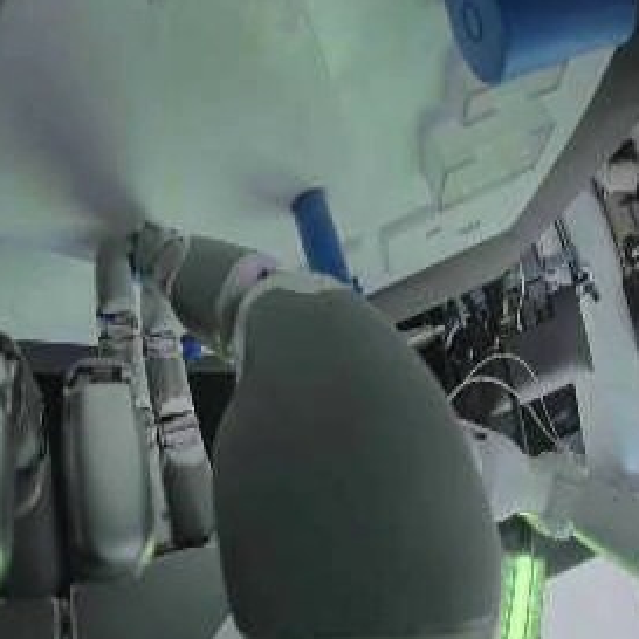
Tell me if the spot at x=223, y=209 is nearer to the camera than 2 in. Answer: No
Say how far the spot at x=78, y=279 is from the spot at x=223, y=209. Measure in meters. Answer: 0.09 m
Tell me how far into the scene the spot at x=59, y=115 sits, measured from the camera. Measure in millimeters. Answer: 58 mm
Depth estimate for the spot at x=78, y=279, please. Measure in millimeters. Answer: 131 mm
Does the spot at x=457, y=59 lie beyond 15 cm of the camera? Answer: No
